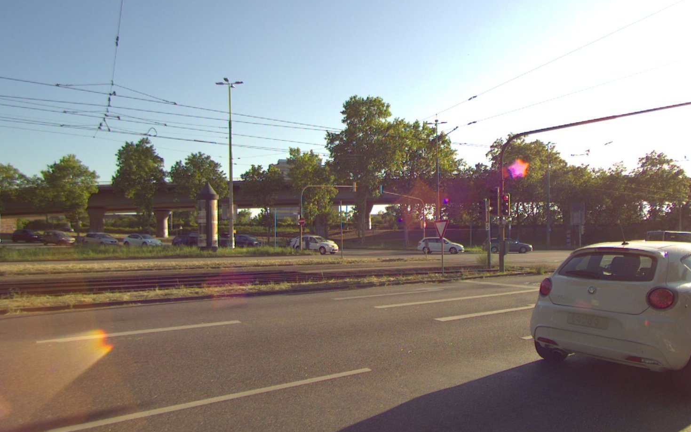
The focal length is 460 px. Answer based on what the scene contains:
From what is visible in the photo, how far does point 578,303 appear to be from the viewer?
483cm

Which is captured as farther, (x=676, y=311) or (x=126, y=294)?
(x=126, y=294)

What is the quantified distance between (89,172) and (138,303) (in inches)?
3226

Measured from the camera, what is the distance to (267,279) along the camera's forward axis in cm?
1444

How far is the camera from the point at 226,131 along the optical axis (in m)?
40.7

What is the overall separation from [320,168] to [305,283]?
154ft

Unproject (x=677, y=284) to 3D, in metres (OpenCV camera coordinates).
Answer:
(3.23, 0.64, 4.46)

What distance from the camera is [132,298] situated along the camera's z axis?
1031cm

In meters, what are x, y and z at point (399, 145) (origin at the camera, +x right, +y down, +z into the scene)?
(6.09, -7.68, 53.03)

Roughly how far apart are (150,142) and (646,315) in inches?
3029

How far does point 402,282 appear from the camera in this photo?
14002 millimetres

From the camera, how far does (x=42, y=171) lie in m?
76.9

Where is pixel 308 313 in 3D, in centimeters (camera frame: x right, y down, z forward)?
(-68, 173, 850)

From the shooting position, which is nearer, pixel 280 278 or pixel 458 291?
pixel 458 291

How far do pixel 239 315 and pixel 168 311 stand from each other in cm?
150

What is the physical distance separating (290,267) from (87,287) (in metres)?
9.32

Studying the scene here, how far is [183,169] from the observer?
3004 inches

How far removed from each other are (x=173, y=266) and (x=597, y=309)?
19.7 m

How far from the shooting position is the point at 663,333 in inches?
168

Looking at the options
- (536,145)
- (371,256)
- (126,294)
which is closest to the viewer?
(126,294)

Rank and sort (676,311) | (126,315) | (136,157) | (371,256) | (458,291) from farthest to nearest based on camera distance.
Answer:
(136,157), (371,256), (458,291), (126,315), (676,311)

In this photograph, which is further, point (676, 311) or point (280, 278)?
point (280, 278)

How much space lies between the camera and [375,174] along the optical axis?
56.2 m
